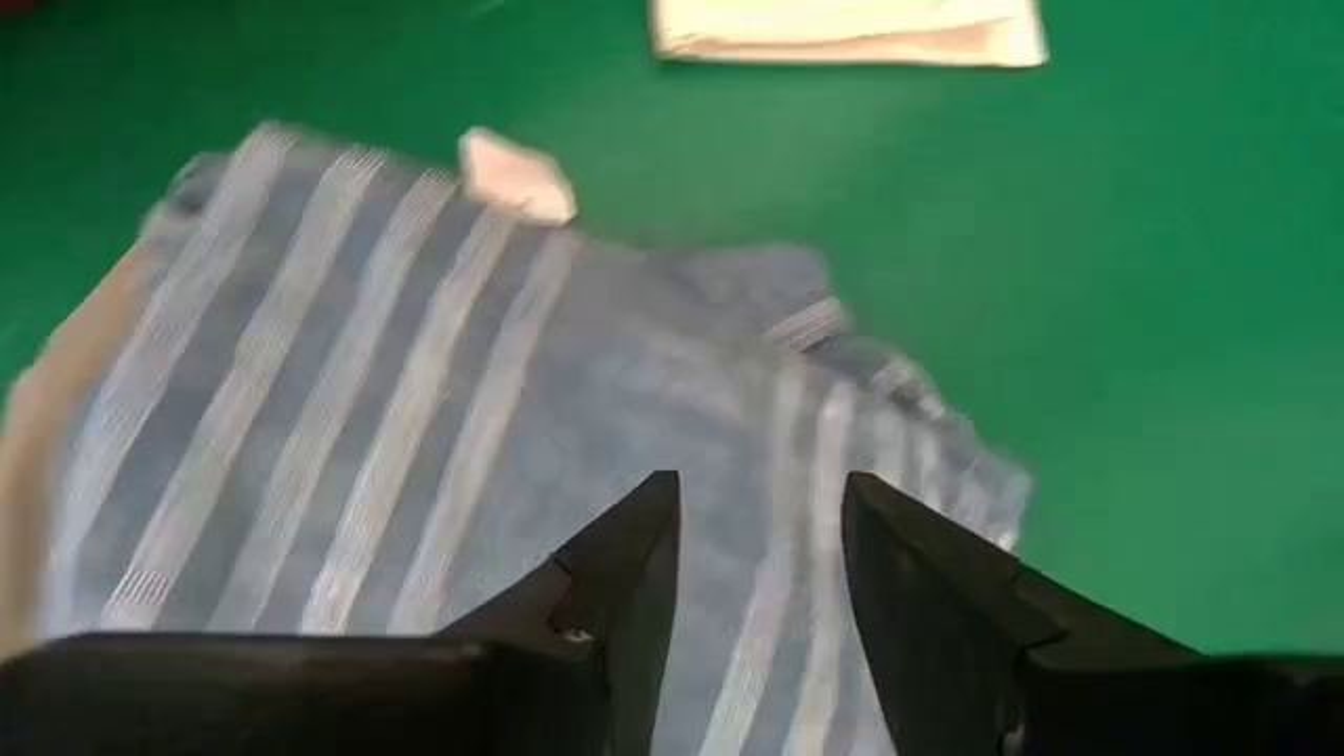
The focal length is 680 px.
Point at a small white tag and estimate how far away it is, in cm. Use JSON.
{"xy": [515, 177], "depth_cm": 26.2}
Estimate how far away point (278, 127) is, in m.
0.258
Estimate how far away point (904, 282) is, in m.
0.282
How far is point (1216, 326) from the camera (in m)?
0.299
